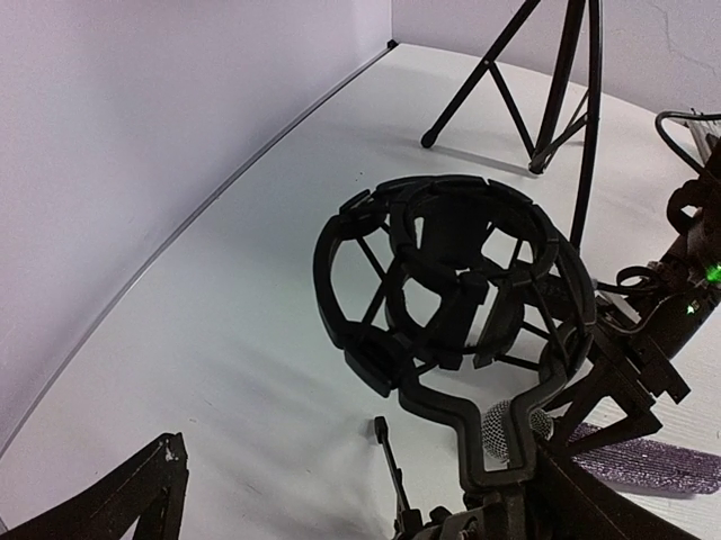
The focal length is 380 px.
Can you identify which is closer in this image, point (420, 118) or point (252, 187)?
point (252, 187)

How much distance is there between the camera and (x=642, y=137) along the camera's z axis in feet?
1.769

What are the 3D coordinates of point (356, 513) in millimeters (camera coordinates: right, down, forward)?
(5, 188, 247)

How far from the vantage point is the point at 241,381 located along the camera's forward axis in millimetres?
324

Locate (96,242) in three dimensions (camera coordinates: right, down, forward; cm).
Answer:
(-28.2, -2.4, 36.4)

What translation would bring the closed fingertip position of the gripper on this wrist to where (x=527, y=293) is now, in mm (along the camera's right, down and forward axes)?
(53, -44, 13)

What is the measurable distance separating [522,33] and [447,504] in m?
0.884

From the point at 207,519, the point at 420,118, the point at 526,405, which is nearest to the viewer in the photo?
the point at 526,405

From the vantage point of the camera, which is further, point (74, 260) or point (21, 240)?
point (74, 260)

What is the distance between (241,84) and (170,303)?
0.312 metres

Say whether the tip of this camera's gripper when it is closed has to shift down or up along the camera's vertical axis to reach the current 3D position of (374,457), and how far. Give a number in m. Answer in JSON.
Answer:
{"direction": "down", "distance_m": 0.099}

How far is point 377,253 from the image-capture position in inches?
15.91

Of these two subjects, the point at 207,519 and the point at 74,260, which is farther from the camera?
the point at 74,260

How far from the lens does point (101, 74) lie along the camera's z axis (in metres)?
0.298

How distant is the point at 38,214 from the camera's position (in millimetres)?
289

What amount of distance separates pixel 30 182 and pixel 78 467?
0.901ft

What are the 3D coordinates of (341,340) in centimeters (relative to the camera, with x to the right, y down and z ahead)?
(-0.2, 2.1, 10.5)

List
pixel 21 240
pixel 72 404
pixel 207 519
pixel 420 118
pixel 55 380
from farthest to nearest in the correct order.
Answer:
pixel 420 118 → pixel 55 380 → pixel 72 404 → pixel 21 240 → pixel 207 519

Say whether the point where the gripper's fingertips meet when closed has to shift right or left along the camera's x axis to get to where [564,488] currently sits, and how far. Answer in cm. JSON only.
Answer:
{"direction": "right", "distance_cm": 4.7}

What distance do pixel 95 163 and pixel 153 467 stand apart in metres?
0.371

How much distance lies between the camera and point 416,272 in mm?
102

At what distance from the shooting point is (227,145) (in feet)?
1.654

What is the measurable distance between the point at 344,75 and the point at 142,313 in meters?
0.592

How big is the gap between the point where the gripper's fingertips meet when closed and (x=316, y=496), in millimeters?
209

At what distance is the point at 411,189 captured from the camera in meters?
0.129

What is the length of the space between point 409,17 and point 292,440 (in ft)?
3.003

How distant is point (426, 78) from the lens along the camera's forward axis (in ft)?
2.219
